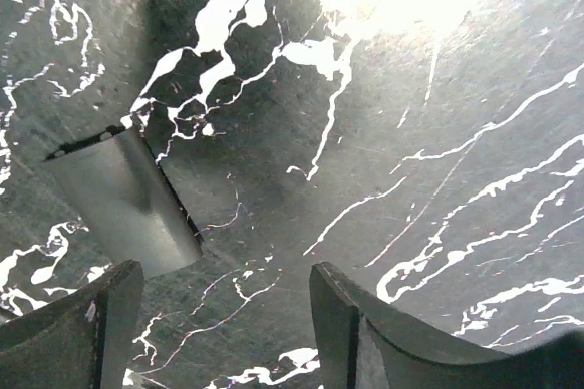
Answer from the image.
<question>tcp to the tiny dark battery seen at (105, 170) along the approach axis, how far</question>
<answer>0.033 m</answer>
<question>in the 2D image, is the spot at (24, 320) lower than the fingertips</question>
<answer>yes</answer>
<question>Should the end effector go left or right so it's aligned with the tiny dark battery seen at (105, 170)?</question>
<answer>left</answer>
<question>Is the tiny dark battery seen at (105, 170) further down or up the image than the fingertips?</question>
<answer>up</answer>
